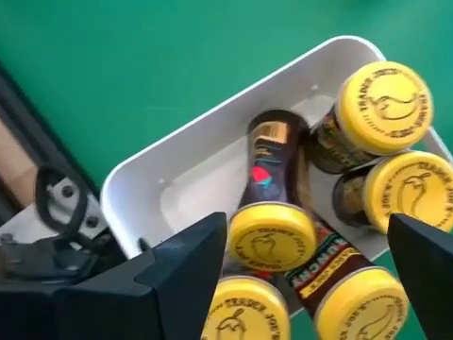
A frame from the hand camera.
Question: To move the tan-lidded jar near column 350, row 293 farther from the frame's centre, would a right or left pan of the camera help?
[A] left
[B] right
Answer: [A] left

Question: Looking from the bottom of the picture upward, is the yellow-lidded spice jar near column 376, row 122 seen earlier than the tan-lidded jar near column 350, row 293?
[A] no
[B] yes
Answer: [A] no

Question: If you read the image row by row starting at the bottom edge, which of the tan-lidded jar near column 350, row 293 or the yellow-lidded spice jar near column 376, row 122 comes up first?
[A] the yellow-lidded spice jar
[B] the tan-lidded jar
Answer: [B] the tan-lidded jar

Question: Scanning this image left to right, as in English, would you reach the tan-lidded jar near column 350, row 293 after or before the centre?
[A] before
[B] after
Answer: [B] after

